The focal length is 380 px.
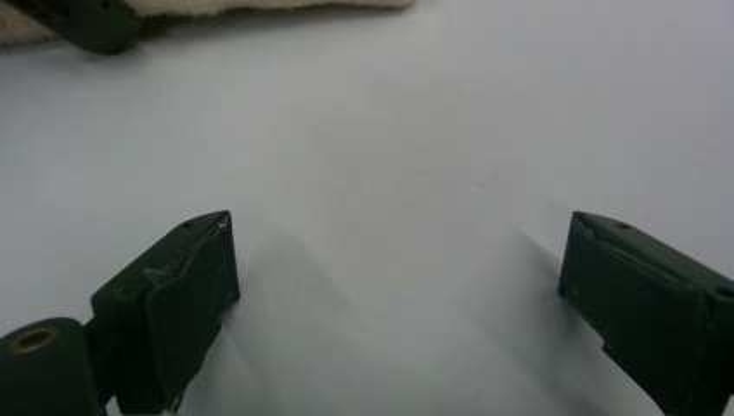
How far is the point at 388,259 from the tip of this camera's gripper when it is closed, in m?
0.01

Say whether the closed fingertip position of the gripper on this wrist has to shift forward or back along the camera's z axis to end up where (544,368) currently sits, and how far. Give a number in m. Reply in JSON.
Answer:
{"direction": "back", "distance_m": 0.021}

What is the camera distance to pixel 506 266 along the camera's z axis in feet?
0.34

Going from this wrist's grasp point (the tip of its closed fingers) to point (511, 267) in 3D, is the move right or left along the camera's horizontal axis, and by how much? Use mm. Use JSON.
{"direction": "right", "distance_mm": 31}

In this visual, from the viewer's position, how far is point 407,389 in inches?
3.54

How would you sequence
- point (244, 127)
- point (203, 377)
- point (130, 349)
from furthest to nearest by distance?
point (244, 127)
point (203, 377)
point (130, 349)

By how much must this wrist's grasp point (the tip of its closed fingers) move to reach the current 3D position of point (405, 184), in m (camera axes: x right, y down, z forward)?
(0.003, -0.014, 0.003)

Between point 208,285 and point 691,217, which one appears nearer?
point 208,285

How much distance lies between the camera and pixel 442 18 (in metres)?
0.15

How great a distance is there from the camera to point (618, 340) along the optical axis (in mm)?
70

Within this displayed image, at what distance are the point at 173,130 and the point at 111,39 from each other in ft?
0.16

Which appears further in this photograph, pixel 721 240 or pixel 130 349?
pixel 721 240

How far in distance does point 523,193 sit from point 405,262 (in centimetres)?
4.3

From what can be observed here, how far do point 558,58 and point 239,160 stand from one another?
0.12 m

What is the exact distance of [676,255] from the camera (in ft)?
0.21

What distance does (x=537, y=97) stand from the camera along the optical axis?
13.1cm

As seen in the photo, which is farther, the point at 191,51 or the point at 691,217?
the point at 191,51

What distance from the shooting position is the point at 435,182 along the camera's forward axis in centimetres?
11.6

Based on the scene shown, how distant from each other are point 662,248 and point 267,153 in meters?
0.10

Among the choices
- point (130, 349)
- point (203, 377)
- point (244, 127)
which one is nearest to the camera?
point (130, 349)

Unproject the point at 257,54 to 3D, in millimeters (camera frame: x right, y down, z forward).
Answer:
(-41, -58, 142)

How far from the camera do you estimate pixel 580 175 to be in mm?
116

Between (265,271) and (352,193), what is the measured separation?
3.4 centimetres

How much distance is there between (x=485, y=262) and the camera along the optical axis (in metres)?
0.10

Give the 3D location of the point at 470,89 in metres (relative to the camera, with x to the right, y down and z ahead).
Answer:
(0.037, -0.042, 0.133)

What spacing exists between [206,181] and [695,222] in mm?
146

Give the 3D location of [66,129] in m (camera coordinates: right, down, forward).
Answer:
(-0.102, -0.027, 0.127)
